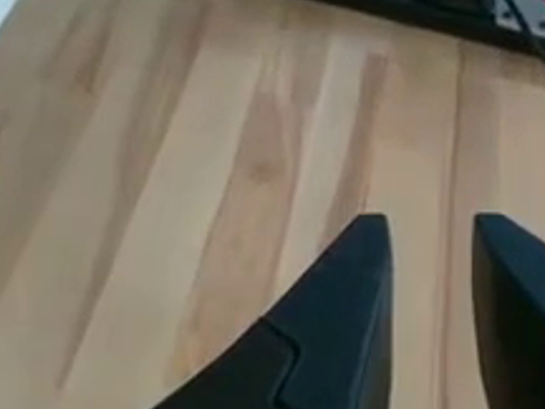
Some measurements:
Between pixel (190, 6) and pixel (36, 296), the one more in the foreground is pixel (36, 296).
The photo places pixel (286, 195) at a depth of 50.5 centimeters.
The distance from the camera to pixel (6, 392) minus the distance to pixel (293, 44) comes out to -18.2 centimeters.
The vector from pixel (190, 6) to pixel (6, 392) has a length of 30.6 centimeters.
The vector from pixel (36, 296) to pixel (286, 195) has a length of 15.2 centimeters.
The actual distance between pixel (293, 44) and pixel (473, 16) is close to 14.4 centimeters.
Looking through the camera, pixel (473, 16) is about 61.4 centimeters away.
